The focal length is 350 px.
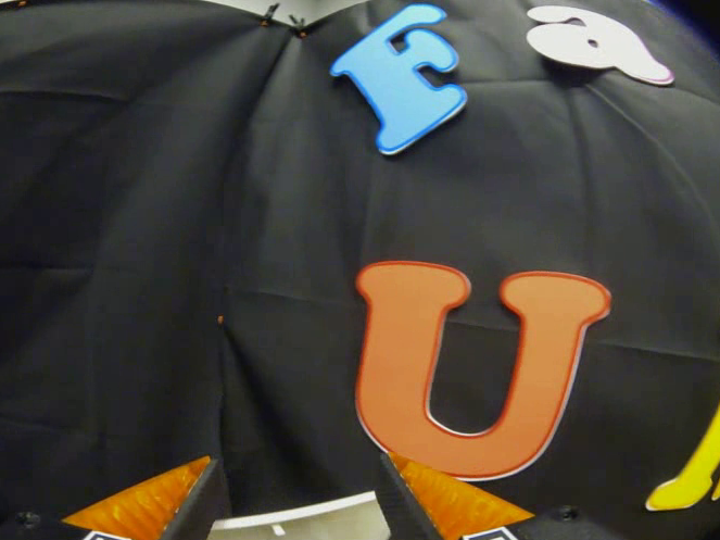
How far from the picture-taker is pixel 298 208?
0.541 metres

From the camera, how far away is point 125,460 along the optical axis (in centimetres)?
43.4

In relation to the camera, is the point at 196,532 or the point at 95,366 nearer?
the point at 196,532

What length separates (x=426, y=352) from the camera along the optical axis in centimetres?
40.1

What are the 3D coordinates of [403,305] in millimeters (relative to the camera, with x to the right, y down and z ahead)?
(55, 50, 432)

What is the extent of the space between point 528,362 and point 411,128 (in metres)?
0.384

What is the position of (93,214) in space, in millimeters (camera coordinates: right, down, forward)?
(-431, -124, 448)

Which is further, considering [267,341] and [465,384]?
[267,341]

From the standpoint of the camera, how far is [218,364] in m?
0.571

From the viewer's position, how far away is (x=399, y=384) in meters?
0.410

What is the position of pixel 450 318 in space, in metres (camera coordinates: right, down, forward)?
(0.107, 0.062, 0.396)

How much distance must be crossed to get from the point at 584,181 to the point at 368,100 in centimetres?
36.6

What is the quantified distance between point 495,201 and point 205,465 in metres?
0.407

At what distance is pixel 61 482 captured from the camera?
0.345 metres

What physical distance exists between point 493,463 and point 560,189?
0.360m

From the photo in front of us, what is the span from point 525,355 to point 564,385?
5.9 centimetres

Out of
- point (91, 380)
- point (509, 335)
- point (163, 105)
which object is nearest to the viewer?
point (509, 335)

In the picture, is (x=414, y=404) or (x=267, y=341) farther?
(x=267, y=341)

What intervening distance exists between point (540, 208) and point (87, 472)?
0.862 metres

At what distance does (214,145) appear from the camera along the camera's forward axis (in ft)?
1.893

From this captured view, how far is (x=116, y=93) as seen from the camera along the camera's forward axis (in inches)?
17.84

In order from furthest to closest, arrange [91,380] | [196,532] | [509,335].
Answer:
[91,380] > [509,335] > [196,532]

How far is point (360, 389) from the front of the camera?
0.436 m
